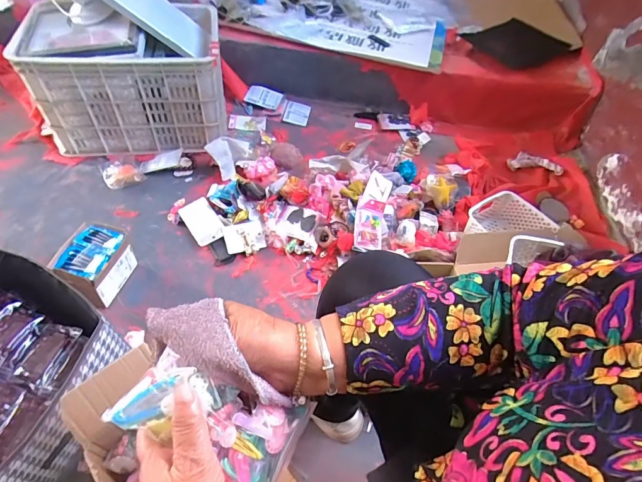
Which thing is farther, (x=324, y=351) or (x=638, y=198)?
(x=638, y=198)

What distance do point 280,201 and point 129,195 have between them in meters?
0.435

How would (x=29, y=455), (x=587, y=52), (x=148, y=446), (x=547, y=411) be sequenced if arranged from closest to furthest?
(x=547, y=411), (x=148, y=446), (x=29, y=455), (x=587, y=52)

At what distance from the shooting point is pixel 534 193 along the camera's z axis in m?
1.208

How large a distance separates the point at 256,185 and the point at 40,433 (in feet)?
2.401

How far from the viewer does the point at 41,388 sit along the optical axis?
26.71 inches

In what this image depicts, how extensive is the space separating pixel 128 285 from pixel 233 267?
24.7cm

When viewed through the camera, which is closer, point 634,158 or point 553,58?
point 634,158

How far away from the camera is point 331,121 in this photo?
1505mm

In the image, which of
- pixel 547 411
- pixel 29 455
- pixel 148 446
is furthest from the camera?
pixel 29 455

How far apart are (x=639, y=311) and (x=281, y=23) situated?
61.52 inches

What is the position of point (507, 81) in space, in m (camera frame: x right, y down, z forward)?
(0.679, -0.578, 1.382)

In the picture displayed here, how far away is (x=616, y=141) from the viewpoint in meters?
1.222

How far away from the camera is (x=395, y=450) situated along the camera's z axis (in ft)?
1.361

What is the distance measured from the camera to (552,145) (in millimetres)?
1450

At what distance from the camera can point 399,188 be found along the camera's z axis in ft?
3.573

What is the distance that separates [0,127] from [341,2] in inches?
55.80

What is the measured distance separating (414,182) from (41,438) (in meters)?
1.055

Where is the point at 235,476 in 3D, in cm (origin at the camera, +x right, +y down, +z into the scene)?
(-6.6, 18.1, 29.3)

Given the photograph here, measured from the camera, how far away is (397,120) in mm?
1453

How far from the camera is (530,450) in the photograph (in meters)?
0.221

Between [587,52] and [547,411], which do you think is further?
[587,52]

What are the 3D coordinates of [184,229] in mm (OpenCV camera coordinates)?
(-375, -32, 1039)
